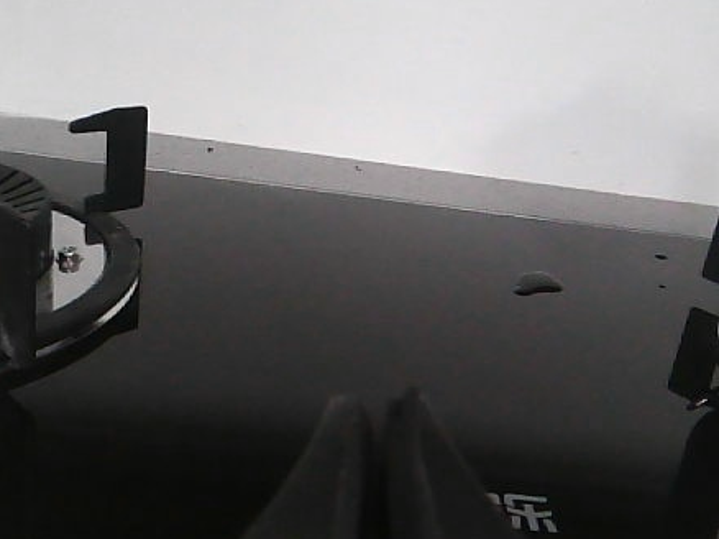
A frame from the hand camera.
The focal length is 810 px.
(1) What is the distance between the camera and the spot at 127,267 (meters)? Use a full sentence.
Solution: From the lens, the spot at 127,267 is about 0.34 m away.
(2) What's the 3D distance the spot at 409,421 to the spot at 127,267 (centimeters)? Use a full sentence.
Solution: In the real scene, the spot at 409,421 and the spot at 127,267 are separated by 26 cm, point to point.
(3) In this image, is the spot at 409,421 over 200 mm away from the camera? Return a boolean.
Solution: false
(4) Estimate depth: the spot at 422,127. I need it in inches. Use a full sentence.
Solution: Looking through the camera, the spot at 422,127 is about 22 in away.
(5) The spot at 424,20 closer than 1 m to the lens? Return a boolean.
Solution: true
